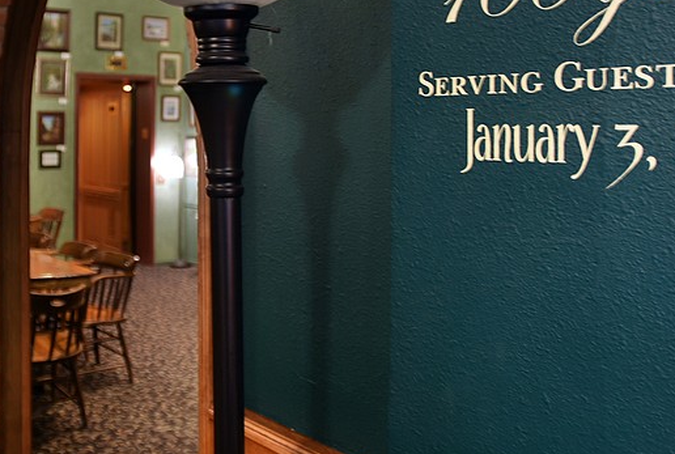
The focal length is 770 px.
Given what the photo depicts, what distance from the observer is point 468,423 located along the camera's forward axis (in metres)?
1.06

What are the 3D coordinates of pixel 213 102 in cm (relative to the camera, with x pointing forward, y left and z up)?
(107, 18, 18)

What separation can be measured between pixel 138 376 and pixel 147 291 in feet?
9.34

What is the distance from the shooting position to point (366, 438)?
55.3 inches

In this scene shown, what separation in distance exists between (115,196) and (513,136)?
9.37 meters

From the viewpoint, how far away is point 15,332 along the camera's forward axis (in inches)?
129

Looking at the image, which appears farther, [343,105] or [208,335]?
[208,335]

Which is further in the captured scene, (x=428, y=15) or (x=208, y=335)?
(x=208, y=335)

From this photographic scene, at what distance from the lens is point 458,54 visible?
39.6 inches

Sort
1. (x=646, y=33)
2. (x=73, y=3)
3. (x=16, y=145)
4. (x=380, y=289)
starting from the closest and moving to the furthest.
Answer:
(x=646, y=33), (x=380, y=289), (x=16, y=145), (x=73, y=3)

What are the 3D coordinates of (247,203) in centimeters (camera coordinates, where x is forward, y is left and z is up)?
(158, 19, 5)

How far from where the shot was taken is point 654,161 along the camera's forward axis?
2.83ft

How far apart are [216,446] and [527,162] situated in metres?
0.59

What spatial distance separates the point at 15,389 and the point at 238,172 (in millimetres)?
2625

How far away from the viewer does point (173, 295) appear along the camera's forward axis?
8.09m

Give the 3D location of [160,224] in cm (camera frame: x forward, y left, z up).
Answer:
(977, 231, 3)

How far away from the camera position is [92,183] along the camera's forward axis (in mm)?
9959

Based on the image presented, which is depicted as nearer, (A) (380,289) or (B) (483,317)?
(B) (483,317)

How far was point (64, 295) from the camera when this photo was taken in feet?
14.2

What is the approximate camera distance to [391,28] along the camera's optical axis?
1167mm

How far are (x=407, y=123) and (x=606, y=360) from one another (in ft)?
1.21

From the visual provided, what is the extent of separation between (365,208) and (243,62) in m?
0.39

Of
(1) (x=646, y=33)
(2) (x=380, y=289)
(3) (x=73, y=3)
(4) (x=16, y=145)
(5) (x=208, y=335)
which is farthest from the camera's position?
(3) (x=73, y=3)
